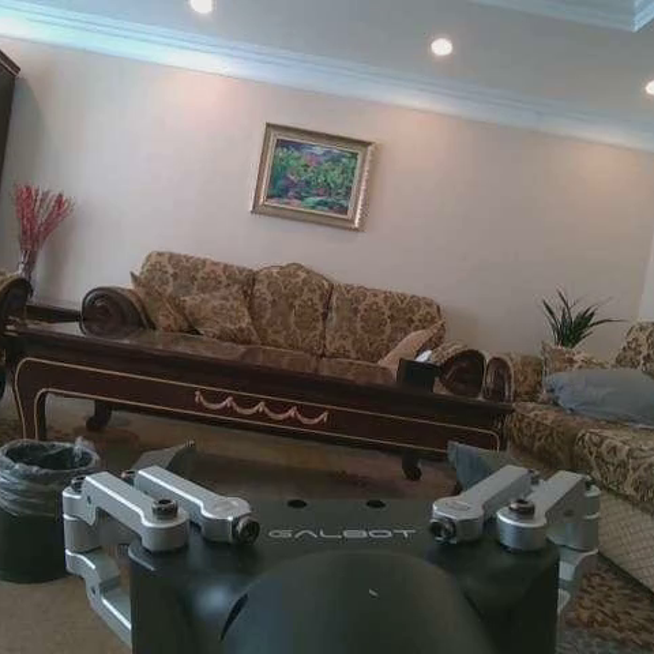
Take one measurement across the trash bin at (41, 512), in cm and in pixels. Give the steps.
True span ≈ 34.0 cm
Opposite edges: (36, 582), (48, 441)
Apparent span = √((48 − 36)² + (582 − 441)²) = 142 px
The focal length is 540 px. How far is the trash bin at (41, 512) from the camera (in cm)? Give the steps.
Distance = focal length × true span / apparent span = 540 × 34.0 / 142 = 129.3 cm
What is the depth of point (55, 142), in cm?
378.2
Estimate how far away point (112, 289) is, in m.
2.90
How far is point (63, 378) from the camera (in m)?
1.78
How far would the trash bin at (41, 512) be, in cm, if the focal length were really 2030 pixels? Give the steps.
Distance = focal length × true span / apparent span = 2030 × 34.0 / 142 = 486.1 cm
